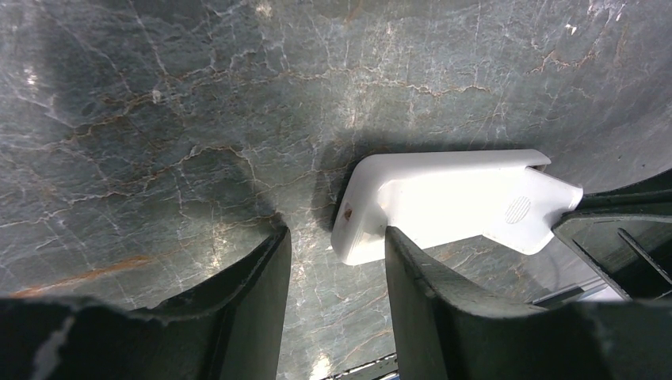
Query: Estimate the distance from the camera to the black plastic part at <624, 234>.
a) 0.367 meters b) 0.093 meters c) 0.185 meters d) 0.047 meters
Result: c)
